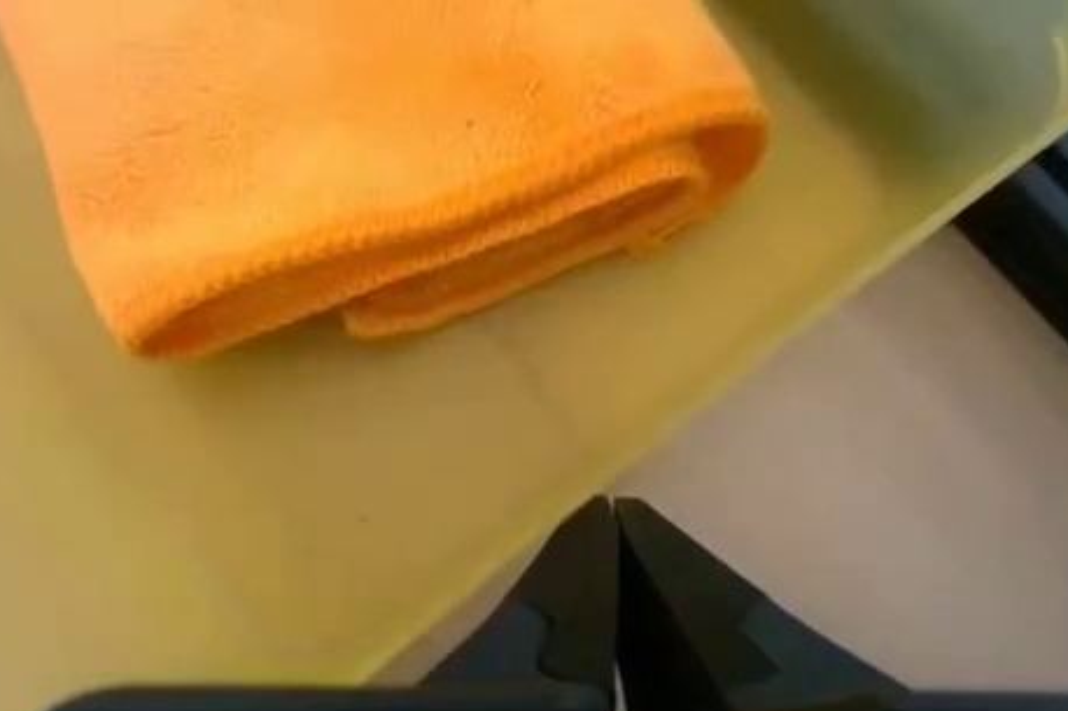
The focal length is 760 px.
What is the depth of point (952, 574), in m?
0.158
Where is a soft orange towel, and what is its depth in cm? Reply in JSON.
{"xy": [367, 159], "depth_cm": 13.0}
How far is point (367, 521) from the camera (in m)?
0.151
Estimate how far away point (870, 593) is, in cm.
15.6
